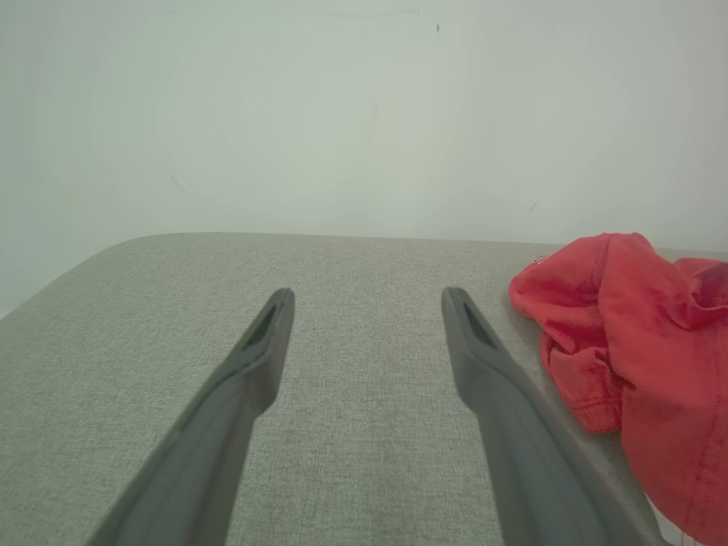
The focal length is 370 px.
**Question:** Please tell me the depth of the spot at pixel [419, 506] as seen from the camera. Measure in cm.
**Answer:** Along the camera's viewing axis, the spot at pixel [419, 506] is 17.5cm out.

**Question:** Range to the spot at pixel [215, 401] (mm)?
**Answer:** The camera sees the spot at pixel [215, 401] at a depth of 70mm.

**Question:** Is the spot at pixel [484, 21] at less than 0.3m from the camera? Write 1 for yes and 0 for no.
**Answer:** 0

